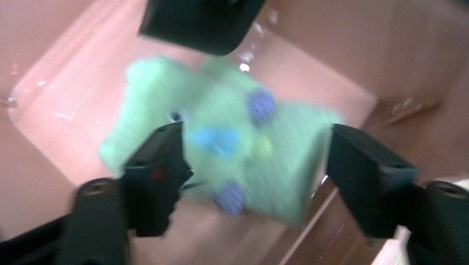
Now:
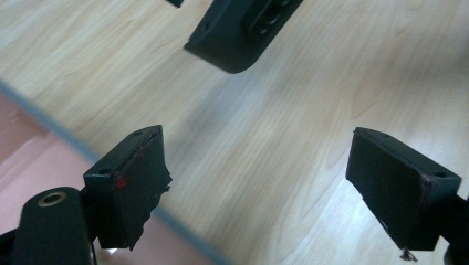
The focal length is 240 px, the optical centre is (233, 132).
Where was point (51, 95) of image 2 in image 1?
out of view
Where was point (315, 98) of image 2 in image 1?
out of view
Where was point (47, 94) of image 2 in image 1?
out of view
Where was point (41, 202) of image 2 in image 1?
on the gripper
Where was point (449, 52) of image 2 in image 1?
out of view
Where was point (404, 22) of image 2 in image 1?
out of view
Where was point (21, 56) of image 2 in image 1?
out of view
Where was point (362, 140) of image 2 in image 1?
on the gripper
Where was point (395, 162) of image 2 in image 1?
on the gripper
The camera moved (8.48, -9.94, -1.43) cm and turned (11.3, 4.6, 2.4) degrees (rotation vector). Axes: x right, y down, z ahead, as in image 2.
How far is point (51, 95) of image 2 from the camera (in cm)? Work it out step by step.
Match in image 1: out of view, so can't triangulate
Estimated depth ~ 25.6 cm
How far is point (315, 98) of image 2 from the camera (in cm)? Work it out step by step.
Match in image 1: out of view, so can't triangulate
Estimated depth ~ 24.1 cm
